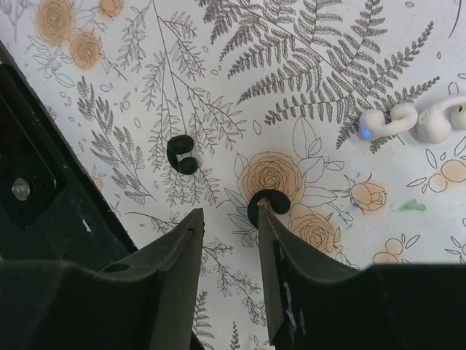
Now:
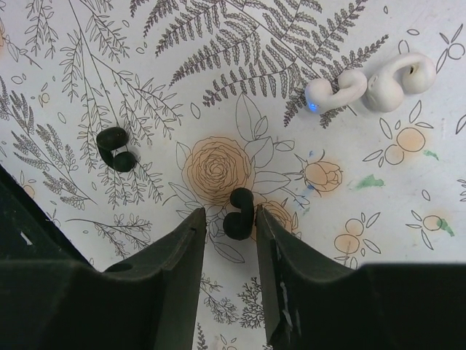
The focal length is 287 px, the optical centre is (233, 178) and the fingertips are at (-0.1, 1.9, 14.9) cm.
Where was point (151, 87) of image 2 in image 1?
[219, 103]
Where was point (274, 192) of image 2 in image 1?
[320, 206]
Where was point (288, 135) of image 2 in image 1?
[339, 156]
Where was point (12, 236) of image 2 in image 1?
[75, 222]
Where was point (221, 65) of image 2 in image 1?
[285, 91]
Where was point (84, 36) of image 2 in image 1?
[168, 57]
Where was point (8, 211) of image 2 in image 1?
[75, 199]
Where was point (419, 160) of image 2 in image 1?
[462, 190]
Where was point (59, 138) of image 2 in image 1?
[132, 140]
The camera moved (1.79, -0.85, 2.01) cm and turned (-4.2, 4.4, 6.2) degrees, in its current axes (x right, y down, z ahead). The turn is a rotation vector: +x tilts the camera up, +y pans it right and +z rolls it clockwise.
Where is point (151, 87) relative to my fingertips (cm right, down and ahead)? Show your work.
Same point in image 1: (219, 103)
Lens distortion: small
With the camera's turn undone = (219, 103) rotated by (4.2, -4.4, -6.2) degrees = (187, 83)
Disparity in x = 187 - 151 = 36 px
Pixels from centre = 187 - 233 = -46 px
Depth = (focal length * move right - pixels from centre * move ahead) / disparity = (287 * 1.79 - (-46) * 2.01) / 36 = (513.73 - (-92.46)) / 36 = 606.19 / 36 = 16.8 cm
Right of the camera = (x - centre x) * depth / focal length = (151 - 233) * 16.8 / 287 = -4.8 cm
Down from the camera = (y - centre y) * depth / focal length = (87 - 178) * 16.8 / 287 = -5.3 cm
From the fingertips = (right, down, depth) - fingertips = (-4.8, -5.3, 16.8) - (-0.1, 1.9, 14.9) = (-4.7, -7.2, 1.9) cm
Would the fingertips close on that exact spot? no
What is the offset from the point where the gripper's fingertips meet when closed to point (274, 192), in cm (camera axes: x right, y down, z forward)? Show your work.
Same point in image 1: (320, 206)
Lens distortion: small
With the camera's turn undone = (320, 206) rotated by (4.2, -4.4, -6.2) degrees = (298, 176)
Disparity in x = 298 - 274 = 24 px
Pixels from centre = 298 - 233 = 65 px
Depth = (focal length * move right - pixels from centre * move ahead) / disparity = (287 * 1.79 - 65 * 2.01) / 24 = (513.73 - 130.65) / 24 = 383.08 / 24 = 16.0 cm
Right of the camera = (x - centre x) * depth / focal length = (274 - 233) * 16.0 / 287 = 2.3 cm
Down from the camera = (y - centre y) * depth / focal length = (192 - 178) * 16.0 / 287 = 0.8 cm
From the fingertips = (right, down, depth) - fingertips = (2.3, 0.8, 16.0) - (-0.1, 1.9, 14.9) = (2.4, -1.1, 1.1) cm
Would the fingertips close on that exact spot? no
